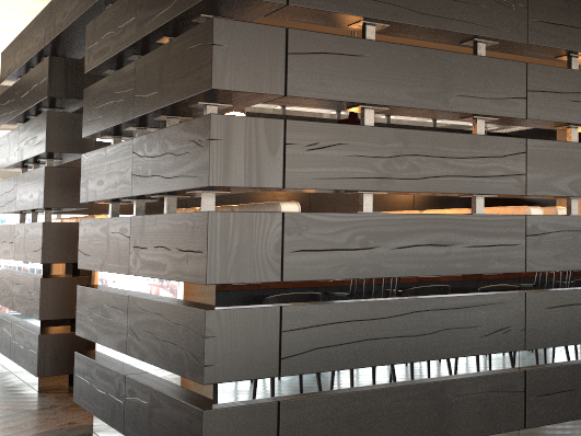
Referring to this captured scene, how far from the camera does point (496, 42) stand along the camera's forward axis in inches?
178

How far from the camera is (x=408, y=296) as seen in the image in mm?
4306

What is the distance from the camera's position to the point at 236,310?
13.1 feet

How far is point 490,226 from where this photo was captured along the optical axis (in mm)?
4401

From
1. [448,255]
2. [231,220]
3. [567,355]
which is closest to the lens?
[231,220]

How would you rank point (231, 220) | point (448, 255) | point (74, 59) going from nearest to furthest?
point (231, 220) → point (448, 255) → point (74, 59)

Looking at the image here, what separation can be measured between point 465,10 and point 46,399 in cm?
430

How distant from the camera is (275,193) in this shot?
1019 centimetres

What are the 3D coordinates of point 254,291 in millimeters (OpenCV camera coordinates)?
(-127, 301, 4061)

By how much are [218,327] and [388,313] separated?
0.72 meters

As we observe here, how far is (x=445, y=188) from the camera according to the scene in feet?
14.2

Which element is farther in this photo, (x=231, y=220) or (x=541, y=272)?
(x=541, y=272)

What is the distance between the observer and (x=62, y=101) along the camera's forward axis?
7583 millimetres

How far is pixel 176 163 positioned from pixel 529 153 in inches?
62.6

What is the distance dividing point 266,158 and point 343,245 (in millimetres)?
492

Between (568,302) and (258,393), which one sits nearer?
(258,393)

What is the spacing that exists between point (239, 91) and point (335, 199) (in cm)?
647

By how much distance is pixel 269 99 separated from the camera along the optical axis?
4176 millimetres

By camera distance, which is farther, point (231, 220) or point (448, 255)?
point (448, 255)

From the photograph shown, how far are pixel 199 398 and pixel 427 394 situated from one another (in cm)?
94

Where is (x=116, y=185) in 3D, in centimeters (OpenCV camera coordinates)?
(-83, -17, 538)

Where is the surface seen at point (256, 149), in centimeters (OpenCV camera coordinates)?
(-12, -28, 402)

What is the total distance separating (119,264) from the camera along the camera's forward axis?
5.26 metres
